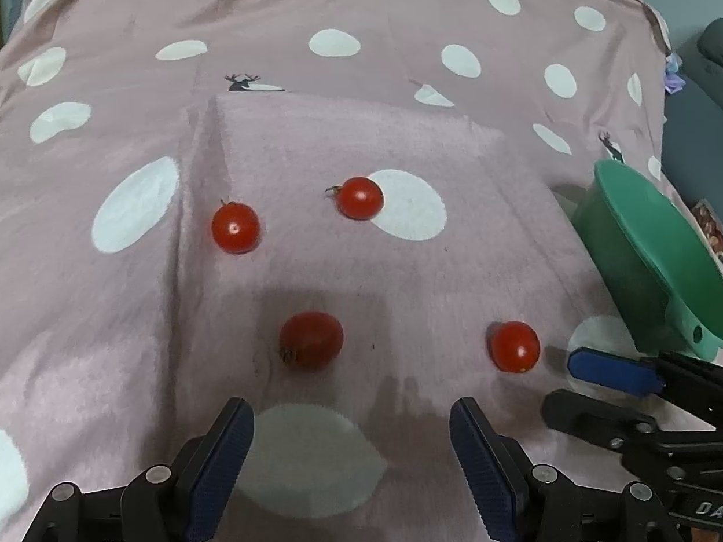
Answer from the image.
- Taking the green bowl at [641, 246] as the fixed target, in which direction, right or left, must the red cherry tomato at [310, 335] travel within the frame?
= right
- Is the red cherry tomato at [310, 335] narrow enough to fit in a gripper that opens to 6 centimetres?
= Yep.
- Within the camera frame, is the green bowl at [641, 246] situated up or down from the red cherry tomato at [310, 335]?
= up
